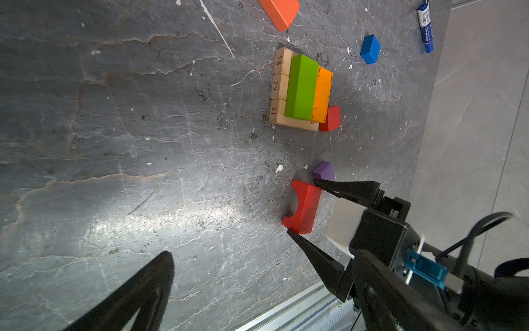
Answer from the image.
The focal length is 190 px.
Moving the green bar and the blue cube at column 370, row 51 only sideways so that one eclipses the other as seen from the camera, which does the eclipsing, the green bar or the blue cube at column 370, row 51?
The green bar
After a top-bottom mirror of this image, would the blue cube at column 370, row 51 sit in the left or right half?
Right
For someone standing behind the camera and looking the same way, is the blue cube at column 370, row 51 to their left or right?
Right
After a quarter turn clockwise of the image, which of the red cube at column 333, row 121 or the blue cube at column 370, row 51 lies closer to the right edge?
The blue cube
